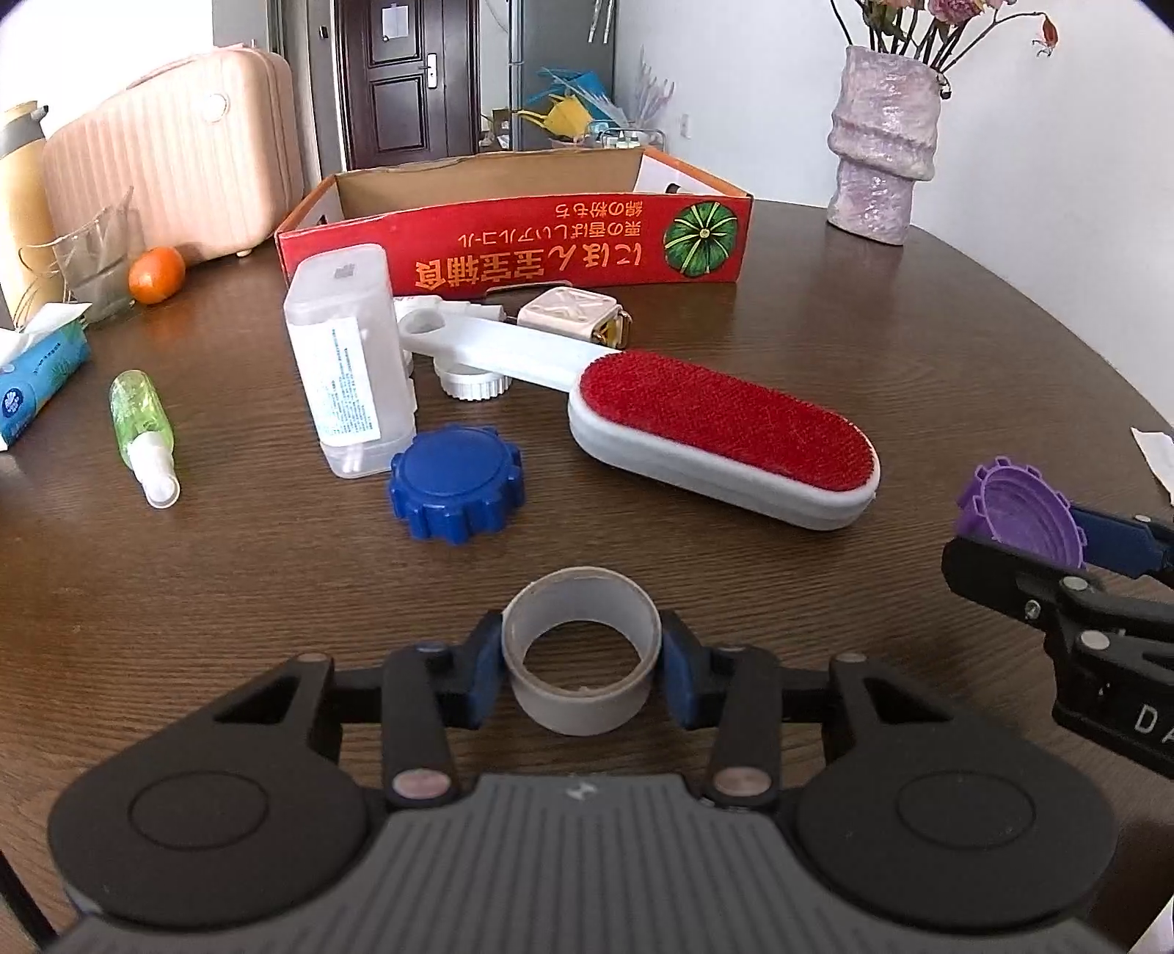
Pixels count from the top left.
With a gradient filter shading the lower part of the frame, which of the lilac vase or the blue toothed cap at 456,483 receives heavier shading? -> the blue toothed cap
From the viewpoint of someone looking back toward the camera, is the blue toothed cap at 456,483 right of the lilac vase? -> yes
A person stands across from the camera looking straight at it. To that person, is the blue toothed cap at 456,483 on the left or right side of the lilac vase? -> right
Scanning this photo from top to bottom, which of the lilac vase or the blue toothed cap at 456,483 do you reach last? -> the blue toothed cap
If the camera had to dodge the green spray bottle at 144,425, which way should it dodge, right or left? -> right
